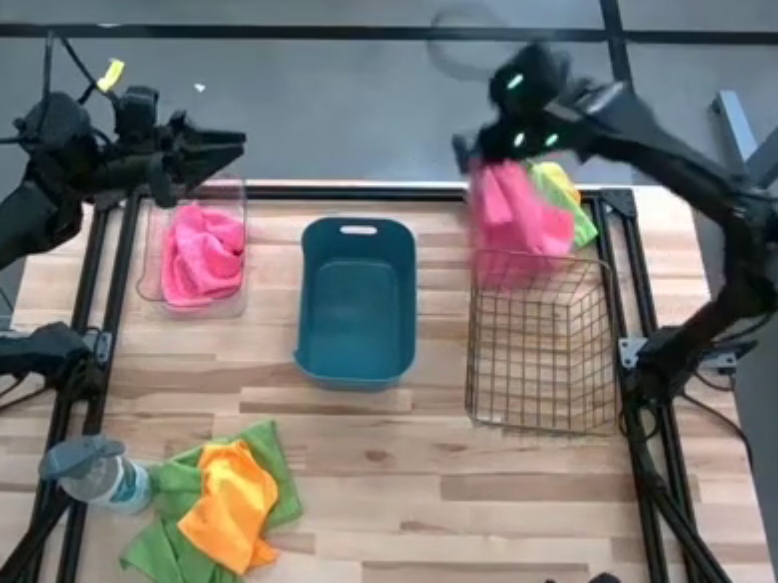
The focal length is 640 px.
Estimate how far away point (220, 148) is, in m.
0.73
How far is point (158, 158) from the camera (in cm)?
66.7
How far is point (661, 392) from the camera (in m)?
0.93
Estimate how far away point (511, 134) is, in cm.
83.3
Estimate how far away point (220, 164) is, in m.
0.73
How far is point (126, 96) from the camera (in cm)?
69.2
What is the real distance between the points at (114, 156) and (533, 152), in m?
0.51
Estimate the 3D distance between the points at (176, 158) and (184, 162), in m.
0.02
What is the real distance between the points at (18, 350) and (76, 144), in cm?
33.2
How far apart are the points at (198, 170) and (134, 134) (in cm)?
7.9
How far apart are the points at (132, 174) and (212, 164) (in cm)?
9.4
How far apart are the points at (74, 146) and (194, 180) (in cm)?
12.9
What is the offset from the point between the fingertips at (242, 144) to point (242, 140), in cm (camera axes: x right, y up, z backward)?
-0.3, 0.9, -1.6
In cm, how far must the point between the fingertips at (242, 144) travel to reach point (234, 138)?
2.1
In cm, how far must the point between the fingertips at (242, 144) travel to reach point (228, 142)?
2.7
